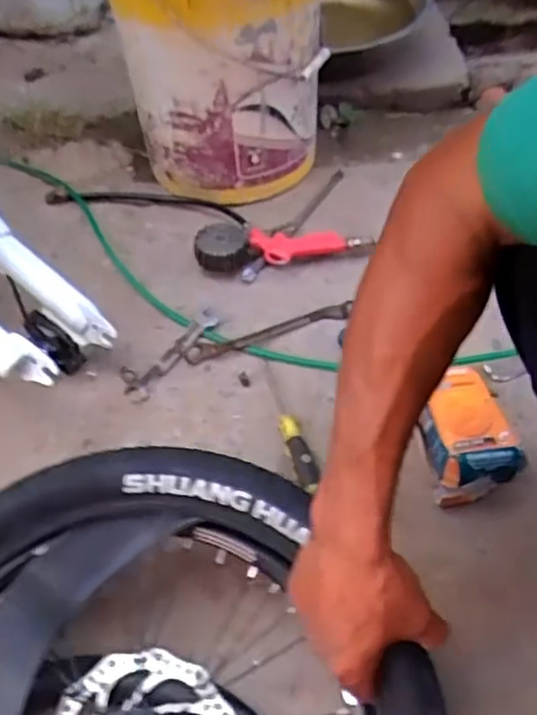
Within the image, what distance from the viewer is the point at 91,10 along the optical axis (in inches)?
55.95

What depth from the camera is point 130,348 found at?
0.836 metres

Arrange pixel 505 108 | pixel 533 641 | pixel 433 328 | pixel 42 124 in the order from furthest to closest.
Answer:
1. pixel 42 124
2. pixel 533 641
3. pixel 433 328
4. pixel 505 108

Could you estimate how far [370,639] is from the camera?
0.443m

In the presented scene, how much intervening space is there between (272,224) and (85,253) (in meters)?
0.302

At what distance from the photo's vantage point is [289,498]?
1.741 feet

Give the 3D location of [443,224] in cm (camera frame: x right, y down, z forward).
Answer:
(10.3, -7.8, 38.5)

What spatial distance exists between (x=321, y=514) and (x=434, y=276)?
0.177 metres

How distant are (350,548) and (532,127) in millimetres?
272

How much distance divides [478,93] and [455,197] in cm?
94.3

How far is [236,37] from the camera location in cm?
80.1

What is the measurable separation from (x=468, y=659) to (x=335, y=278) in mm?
477

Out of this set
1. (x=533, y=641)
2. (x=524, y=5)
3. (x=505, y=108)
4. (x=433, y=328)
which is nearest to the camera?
(x=505, y=108)

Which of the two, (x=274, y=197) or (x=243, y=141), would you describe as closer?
(x=243, y=141)

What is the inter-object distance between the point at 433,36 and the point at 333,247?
20.93 inches

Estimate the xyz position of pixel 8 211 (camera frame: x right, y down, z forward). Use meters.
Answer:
(-0.402, -0.226, 1.012)

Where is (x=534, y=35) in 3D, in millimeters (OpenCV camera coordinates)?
(657, -794, 1594)

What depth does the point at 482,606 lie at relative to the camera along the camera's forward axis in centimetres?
64.0

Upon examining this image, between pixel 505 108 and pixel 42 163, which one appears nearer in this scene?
pixel 505 108

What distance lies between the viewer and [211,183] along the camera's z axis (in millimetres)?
965

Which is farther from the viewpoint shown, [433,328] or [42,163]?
[42,163]

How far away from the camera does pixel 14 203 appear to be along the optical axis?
3.327ft

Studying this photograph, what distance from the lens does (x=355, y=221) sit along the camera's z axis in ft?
3.359
